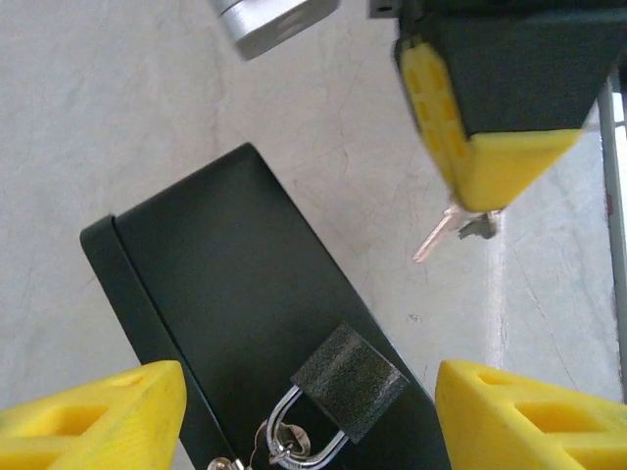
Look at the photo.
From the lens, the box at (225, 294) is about 15.3 cm away.
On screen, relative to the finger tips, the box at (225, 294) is higher.
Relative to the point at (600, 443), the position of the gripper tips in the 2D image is higher.
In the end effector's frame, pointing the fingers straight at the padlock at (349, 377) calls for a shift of 1.4 cm right and 3.0 cm down.
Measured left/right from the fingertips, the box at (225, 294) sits 3.3 cm left.
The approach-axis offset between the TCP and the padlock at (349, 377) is 3.0 cm.
